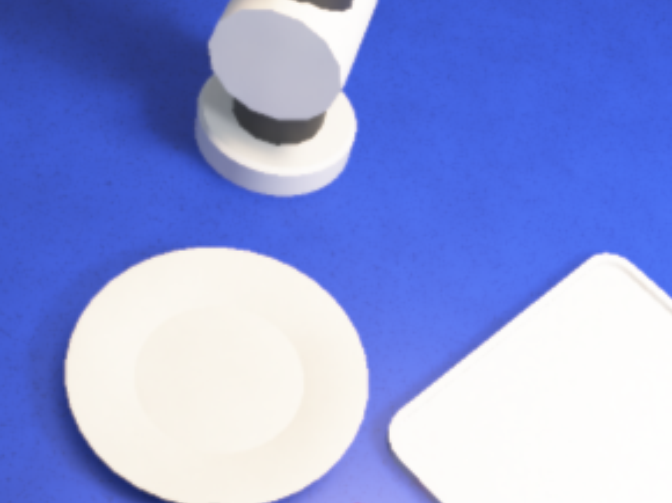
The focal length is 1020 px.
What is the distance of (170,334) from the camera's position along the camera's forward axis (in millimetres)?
772

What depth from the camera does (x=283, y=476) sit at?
2.326 feet

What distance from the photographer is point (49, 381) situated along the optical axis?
73.6cm

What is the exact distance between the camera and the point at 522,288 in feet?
2.849

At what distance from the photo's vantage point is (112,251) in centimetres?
81.2

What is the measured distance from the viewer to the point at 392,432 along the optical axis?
2.457 ft

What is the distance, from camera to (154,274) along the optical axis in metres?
0.789

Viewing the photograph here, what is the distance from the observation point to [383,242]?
2.854ft

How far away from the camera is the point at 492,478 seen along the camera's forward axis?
2.460ft
